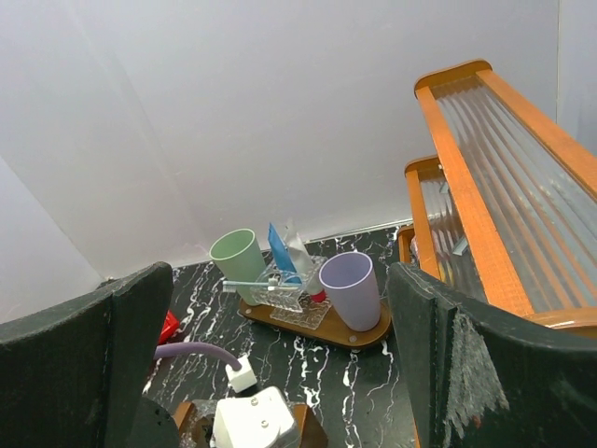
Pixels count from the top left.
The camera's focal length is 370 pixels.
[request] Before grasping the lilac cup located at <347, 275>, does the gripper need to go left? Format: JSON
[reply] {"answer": false}
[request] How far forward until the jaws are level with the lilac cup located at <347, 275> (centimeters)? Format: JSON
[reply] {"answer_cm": 21.5}
